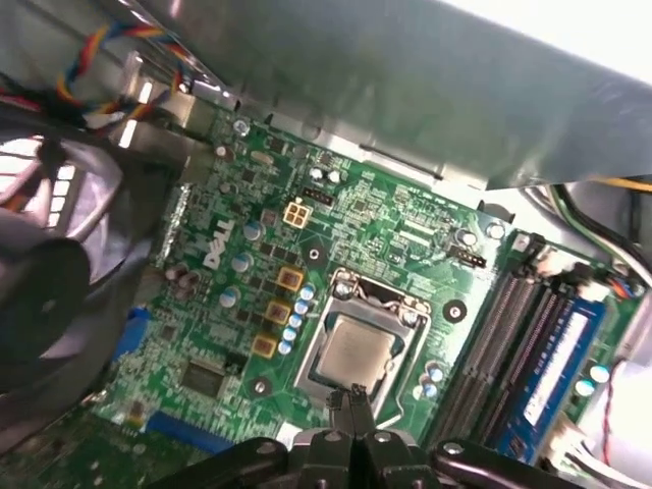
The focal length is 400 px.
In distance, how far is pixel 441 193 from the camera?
20.1cm

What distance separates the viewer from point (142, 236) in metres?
0.15

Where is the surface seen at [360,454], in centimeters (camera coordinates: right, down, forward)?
(0.9, 5.6, 11.0)

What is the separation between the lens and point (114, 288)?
15.1cm

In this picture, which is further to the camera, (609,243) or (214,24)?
(609,243)

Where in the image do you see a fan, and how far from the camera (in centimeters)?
[51,275], 10.4 centimeters

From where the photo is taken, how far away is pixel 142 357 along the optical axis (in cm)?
21.1

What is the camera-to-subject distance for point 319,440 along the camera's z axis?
10.4cm

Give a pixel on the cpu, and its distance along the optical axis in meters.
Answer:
[356, 349], 0.199 meters

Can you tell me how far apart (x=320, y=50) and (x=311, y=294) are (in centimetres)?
12.3

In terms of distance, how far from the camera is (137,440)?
191 mm

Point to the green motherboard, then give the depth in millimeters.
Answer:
[397,224], 197 millimeters

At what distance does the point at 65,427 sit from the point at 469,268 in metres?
0.20

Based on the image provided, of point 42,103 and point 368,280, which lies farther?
point 368,280

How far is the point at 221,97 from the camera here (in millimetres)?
204

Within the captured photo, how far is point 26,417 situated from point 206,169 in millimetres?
119

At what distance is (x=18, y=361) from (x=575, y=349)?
0.659 ft

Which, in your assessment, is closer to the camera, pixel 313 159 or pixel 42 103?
pixel 42 103

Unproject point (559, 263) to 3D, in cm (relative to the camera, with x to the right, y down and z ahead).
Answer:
(10.3, 0.6, 17.7)

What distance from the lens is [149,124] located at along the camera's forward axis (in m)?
0.17
